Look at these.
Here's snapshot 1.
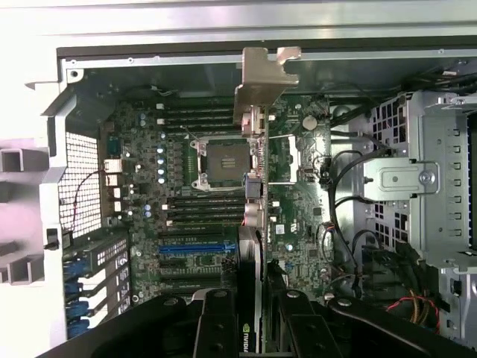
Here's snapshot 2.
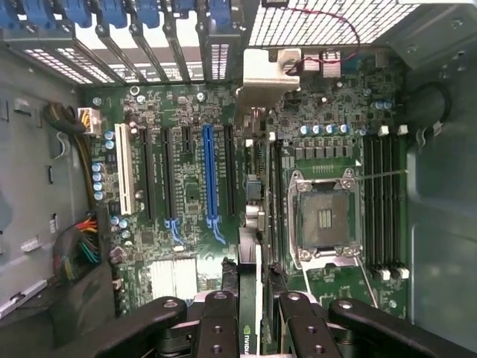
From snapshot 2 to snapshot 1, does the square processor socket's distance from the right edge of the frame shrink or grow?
grow
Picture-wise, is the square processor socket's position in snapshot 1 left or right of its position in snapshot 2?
left
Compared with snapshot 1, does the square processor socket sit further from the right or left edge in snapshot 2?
left
